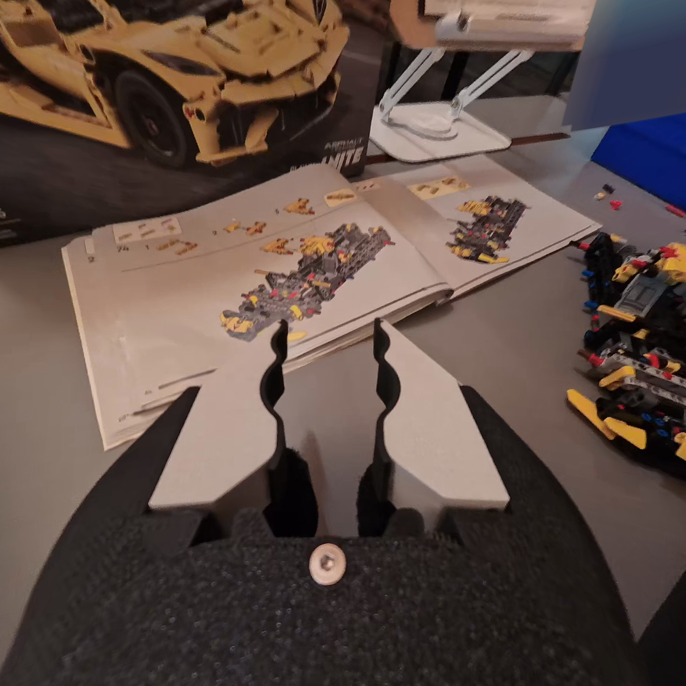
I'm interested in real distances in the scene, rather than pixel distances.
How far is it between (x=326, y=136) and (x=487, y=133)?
13.08 inches

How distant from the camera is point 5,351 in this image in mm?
194

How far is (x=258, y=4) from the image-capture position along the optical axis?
226 millimetres

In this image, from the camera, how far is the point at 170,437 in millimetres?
74

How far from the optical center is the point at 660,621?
156 mm

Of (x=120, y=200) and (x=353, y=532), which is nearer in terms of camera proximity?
(x=353, y=532)

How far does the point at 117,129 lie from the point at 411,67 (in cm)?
35.8

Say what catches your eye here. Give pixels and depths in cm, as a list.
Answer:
- open instruction booklet (190, 300): 23.5 cm
- blue bin (651, 141): 43.9 cm
- grey table (27, 340): 20.1 cm
- part-built lego car model (651, 360): 22.9 cm

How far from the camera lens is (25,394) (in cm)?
18.1

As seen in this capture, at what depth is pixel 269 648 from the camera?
0.04 meters

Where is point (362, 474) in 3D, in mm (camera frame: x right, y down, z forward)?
(11, 78, 181)

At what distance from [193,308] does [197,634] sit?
223 mm

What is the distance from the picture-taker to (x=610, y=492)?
196mm

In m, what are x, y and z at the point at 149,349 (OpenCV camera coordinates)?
(-0.133, 0.005, 0.207)

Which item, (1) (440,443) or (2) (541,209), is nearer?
(1) (440,443)

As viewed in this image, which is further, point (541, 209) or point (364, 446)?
point (541, 209)

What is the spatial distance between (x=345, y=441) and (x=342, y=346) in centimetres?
7.1

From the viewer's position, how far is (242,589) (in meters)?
0.04
